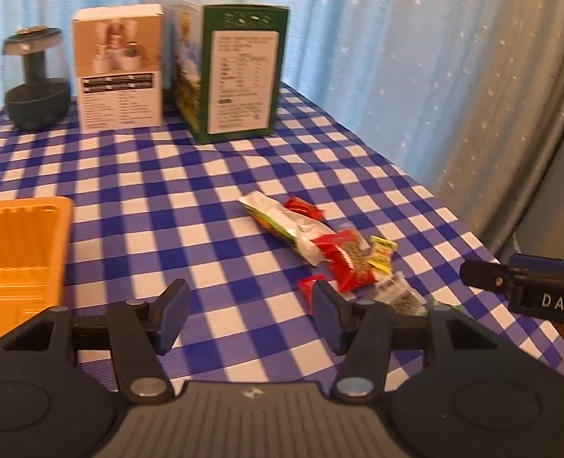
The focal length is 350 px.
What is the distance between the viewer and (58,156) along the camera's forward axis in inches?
16.30

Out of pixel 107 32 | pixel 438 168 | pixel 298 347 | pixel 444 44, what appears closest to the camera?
pixel 298 347

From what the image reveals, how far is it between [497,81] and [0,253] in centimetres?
125.7

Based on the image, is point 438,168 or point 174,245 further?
point 438,168

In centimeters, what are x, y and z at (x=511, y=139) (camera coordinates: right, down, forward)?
(77.6, -27.9, 96.6)

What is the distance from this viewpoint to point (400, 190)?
0.48 meters

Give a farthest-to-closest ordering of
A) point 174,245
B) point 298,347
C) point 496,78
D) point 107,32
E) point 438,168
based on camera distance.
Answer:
point 438,168, point 496,78, point 107,32, point 174,245, point 298,347

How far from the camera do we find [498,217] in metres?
1.18

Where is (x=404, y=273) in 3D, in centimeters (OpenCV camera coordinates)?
(13.3, 5.0, 36.3)

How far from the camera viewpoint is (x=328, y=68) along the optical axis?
2.675 ft

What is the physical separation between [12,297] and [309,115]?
1.787 feet

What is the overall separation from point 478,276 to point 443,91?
869 mm

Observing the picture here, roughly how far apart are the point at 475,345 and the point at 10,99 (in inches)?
24.79

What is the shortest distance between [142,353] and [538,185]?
1.37 metres

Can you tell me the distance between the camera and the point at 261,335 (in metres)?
0.28

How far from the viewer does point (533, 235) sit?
1036 millimetres

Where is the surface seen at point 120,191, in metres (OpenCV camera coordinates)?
(-0.189, -0.042, 0.381)

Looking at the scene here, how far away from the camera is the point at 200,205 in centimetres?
38.8

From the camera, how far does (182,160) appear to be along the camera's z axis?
1.464ft

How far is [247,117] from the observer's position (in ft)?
1.61

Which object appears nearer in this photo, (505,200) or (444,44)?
(444,44)

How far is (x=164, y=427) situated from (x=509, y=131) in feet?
4.10

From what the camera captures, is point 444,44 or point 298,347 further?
point 444,44
